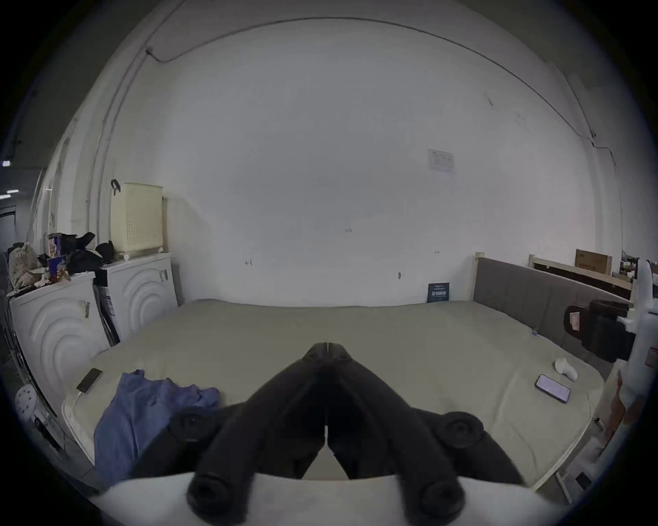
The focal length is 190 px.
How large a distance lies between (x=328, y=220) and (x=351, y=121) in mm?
692

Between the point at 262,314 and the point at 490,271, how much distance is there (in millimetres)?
1434

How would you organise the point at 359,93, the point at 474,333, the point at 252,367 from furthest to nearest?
the point at 359,93 → the point at 474,333 → the point at 252,367

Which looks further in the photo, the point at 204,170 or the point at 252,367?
the point at 204,170

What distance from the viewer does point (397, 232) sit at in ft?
3.819

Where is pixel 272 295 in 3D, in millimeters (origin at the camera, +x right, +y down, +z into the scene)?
(-367, 205, 1223)

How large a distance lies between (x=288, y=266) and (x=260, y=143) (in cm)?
84.0

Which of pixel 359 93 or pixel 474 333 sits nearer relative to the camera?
pixel 474 333

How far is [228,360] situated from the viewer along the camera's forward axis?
1.929 ft

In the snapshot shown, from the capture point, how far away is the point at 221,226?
1.162m

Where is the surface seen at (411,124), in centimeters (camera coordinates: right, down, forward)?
(56.5, -95.6, 103.4)

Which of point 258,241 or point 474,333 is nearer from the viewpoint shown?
point 474,333

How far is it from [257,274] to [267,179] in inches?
24.12

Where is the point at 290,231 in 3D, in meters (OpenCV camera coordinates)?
(-0.237, -0.200, 1.167)

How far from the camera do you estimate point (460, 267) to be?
119.2 centimetres

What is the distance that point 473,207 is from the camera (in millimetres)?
1125

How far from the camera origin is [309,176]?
111.5 cm

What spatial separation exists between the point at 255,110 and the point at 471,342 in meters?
1.847

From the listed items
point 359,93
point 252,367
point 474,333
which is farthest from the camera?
point 359,93

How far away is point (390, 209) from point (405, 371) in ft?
3.027

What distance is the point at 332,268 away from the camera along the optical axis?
1198 millimetres

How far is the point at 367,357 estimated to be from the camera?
0.655 m

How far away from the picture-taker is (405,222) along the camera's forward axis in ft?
3.784
